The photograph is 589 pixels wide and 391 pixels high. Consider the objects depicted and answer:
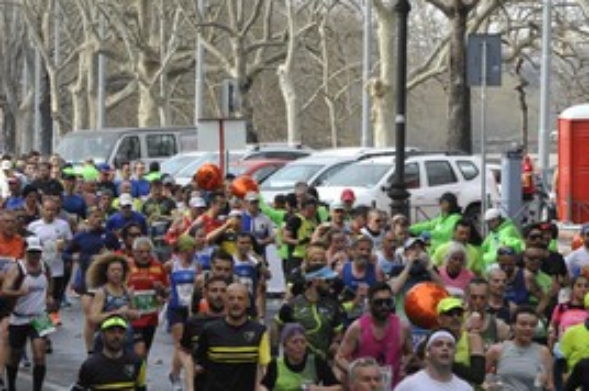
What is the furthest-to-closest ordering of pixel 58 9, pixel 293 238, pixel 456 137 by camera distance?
pixel 58 9 > pixel 456 137 > pixel 293 238

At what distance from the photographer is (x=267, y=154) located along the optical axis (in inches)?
1785

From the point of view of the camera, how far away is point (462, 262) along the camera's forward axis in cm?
1860

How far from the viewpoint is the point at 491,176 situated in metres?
39.0

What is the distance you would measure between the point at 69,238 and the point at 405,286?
24.0 ft

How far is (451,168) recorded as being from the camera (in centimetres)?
3830

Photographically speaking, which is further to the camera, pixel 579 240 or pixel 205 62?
pixel 205 62

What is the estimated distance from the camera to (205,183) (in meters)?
26.3

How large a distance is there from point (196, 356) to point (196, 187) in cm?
1493

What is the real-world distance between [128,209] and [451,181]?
14.1 m

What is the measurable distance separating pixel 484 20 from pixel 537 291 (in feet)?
92.7

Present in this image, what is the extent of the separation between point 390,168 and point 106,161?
463 inches

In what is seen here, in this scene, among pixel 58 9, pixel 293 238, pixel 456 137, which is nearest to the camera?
pixel 293 238

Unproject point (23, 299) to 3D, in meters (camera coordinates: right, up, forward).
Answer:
(-2.36, -0.91, 19.67)

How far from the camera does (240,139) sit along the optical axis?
32460 mm

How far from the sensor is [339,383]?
1405 centimetres

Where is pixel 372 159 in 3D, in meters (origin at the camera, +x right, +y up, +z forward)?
(1.29, 0.60, 37.81)

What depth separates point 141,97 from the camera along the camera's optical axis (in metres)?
67.6

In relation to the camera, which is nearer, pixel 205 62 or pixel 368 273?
pixel 368 273

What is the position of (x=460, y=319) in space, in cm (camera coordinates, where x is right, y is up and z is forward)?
(100, -75, 1385)

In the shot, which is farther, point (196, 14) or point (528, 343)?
point (196, 14)

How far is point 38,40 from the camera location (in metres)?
72.2

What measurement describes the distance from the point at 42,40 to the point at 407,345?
60.4 metres
